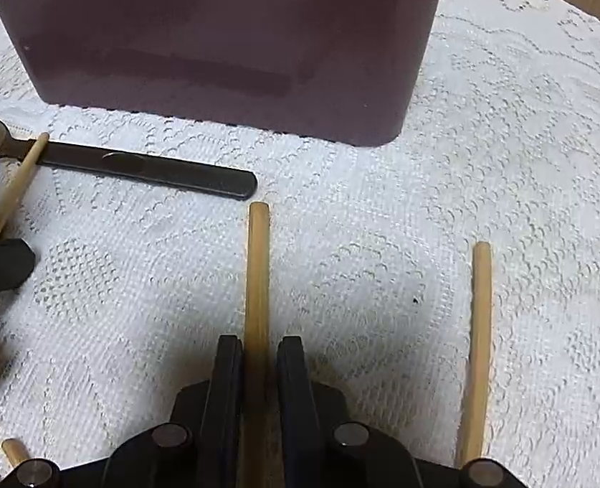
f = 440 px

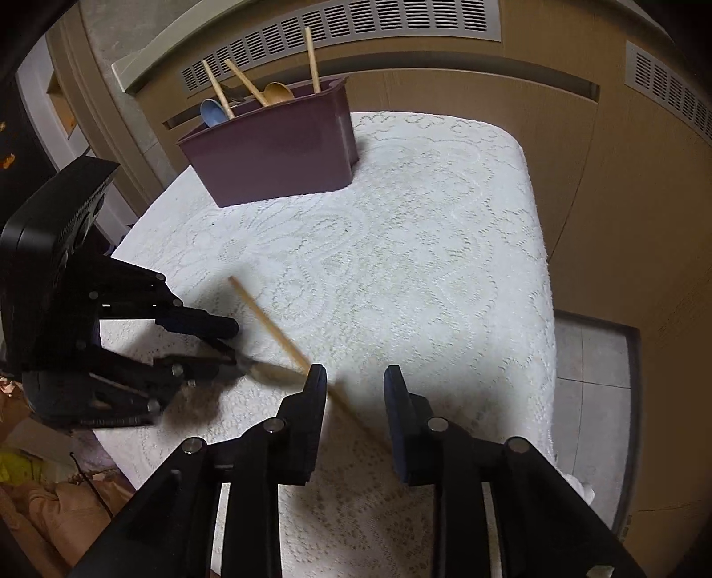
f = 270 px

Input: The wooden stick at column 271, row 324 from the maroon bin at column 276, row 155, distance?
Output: 16.6 centimetres
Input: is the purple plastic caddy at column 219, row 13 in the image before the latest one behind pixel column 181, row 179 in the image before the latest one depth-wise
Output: no
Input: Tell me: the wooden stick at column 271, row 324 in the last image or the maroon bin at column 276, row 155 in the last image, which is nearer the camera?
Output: the wooden stick
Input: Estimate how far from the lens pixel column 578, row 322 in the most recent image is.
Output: 66.0 centimetres
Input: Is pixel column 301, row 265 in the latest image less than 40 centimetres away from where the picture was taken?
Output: yes
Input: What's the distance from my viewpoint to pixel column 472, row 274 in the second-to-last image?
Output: 14.4 centimetres
